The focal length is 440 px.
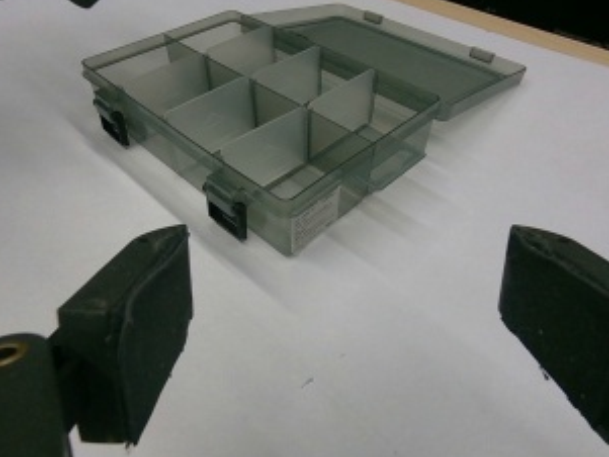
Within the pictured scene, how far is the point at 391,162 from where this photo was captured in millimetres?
244

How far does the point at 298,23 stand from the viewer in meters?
0.41

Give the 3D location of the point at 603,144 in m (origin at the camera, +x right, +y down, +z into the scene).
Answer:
(0.202, -0.057, 0.292)

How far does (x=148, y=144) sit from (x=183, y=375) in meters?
0.15

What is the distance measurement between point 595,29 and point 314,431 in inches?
74.92

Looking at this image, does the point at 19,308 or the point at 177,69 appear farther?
the point at 177,69

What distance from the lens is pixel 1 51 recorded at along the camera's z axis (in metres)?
0.38

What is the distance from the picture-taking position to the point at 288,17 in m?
0.41

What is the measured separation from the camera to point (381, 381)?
7.04 inches

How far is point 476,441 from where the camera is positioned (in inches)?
6.41

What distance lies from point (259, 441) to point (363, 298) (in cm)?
7.8

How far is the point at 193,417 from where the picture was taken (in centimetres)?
16.9

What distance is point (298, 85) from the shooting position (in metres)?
0.30

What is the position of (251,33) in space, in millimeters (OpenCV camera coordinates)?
(-38, -141, 315)

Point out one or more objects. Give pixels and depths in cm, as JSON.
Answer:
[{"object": "organizer box", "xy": [286, 124], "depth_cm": 24.1}]

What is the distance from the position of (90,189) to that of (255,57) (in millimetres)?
154

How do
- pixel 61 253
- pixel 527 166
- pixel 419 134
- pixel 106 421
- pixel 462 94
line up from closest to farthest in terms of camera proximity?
1. pixel 106 421
2. pixel 61 253
3. pixel 419 134
4. pixel 527 166
5. pixel 462 94

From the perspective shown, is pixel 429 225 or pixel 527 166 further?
pixel 527 166
